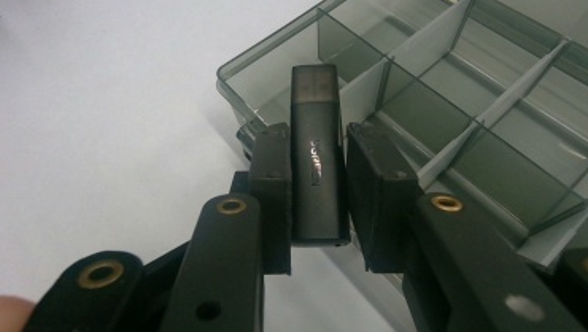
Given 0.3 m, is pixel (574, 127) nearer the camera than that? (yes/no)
Yes.
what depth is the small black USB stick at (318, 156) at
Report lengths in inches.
4.0 in.
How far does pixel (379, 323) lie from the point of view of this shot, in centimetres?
14.5 cm.
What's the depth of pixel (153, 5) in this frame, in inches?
9.8 in.
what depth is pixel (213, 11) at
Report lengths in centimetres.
24.0 cm.
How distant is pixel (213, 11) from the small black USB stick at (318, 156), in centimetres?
18.5 cm.
